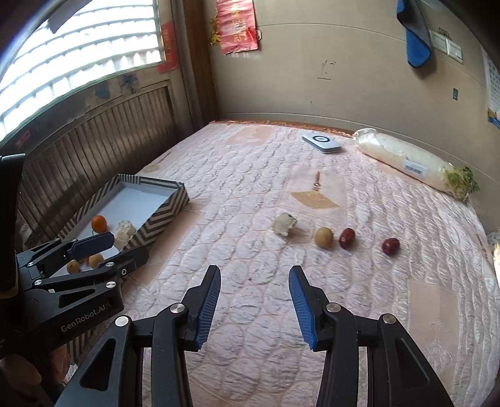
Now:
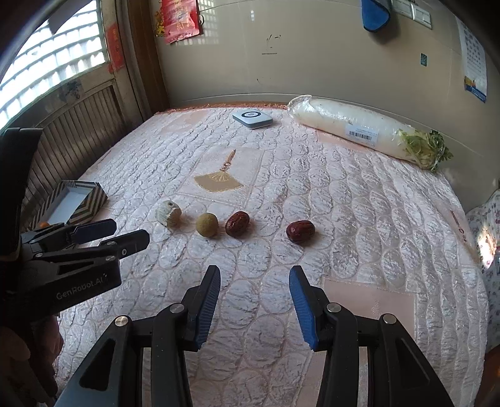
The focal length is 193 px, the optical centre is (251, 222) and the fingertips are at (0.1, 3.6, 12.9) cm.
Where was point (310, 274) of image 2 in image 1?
[399, 277]
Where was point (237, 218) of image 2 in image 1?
[349, 233]
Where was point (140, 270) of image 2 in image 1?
[260, 276]
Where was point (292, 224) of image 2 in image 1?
[387, 240]
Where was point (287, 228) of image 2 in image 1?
[382, 243]
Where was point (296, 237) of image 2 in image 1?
[390, 250]
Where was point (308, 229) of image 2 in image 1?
[397, 244]
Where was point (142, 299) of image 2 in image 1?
[268, 304]
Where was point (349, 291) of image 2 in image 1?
[423, 289]
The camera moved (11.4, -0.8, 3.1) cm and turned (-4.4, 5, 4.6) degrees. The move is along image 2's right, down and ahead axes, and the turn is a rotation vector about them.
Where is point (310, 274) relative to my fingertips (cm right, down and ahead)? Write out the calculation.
Match in image 1: (399, 277)
Lens distortion: too large to triangulate
Depth by eye ≈ 16.1 cm
Right of the camera ≈ 5.2 cm
Down from the camera ≈ 4.6 cm
Offset = (right, down, depth) - fingertips = (5.2, 4.6, 16.1) - (0.1, 3.6, 12.9) = (5.1, 1.0, 3.2) cm
Between the fingers? no
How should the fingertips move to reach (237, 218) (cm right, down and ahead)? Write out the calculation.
Match in image 1: (349, 233)
Lens distortion: too large to triangulate
Depth by eye ≈ 19.1 cm
Right of the camera = (x - centre x) · depth / focal length = (237 - 251) · 19.1 / 193 = -1.4 cm
Down from the camera = (y - centre y) · depth / focal length = (218 - 222) · 19.1 / 193 = -0.4 cm
Offset = (right, down, depth) - fingertips = (-1.4, -0.4, 19.1) - (0.1, 3.6, 12.9) = (-1.5, -4.0, 6.2) cm
Between the fingers? no
